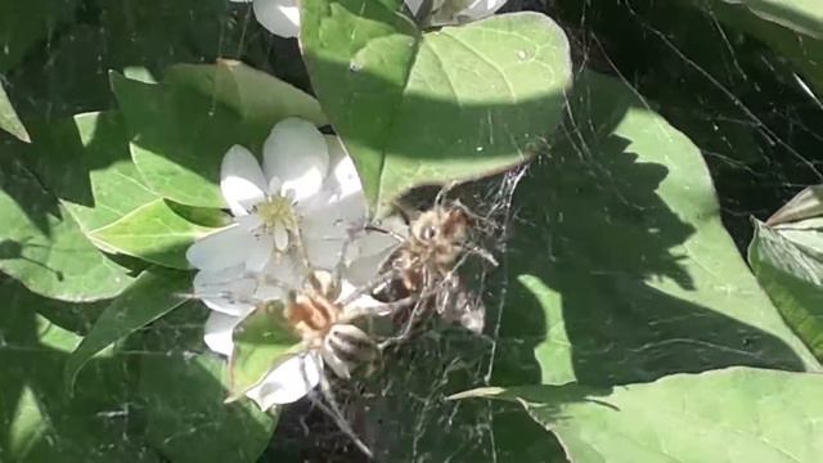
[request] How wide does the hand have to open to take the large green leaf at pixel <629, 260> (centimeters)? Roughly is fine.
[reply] 3 cm
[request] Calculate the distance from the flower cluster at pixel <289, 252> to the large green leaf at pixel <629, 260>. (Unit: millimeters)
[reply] 43 mm
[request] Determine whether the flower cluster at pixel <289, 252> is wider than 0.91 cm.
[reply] Yes
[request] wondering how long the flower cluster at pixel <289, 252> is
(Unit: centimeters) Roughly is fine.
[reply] 3 cm
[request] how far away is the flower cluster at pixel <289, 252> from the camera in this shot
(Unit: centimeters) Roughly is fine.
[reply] 22 cm
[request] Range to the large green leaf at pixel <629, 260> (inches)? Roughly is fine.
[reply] 9 in
